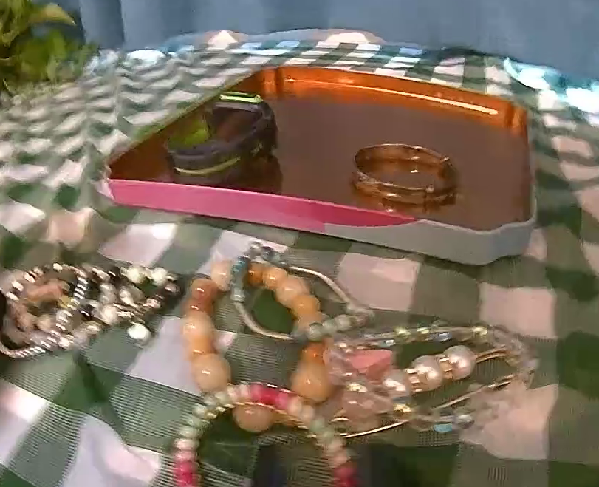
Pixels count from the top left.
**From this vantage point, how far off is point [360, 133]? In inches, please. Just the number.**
13.0

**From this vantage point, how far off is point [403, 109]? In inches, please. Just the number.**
14.8

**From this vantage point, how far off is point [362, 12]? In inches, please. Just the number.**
21.8

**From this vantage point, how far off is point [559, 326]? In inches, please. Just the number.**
6.1

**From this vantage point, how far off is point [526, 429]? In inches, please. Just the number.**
4.8

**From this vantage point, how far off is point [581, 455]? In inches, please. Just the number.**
4.3

